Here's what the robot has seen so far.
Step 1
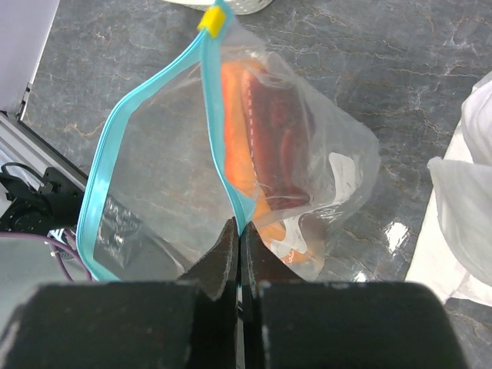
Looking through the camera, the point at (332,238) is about 369 mm away.
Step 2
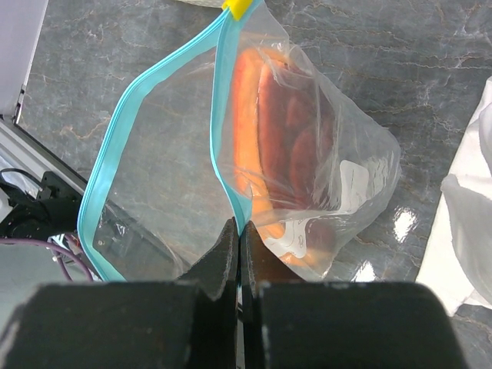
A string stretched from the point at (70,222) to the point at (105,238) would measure 63 mm.
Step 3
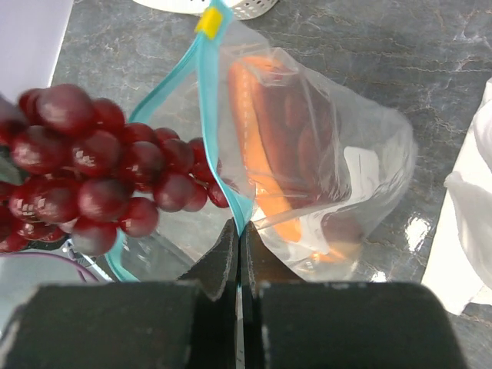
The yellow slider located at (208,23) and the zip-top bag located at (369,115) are 247 mm apart.
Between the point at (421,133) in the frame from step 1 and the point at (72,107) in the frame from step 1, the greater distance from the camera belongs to the point at (72,107) in the frame from step 1.
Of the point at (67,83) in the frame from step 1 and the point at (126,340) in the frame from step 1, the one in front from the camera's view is the point at (126,340) in the frame from step 1.
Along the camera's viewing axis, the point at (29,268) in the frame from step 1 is 598 mm out.
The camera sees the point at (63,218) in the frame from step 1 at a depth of 494 mm.
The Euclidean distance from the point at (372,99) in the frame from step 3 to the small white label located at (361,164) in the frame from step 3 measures 79 mm.
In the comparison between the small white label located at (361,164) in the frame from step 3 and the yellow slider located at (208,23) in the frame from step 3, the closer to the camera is the yellow slider.
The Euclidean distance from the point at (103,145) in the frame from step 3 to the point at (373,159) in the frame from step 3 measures 288 mm.
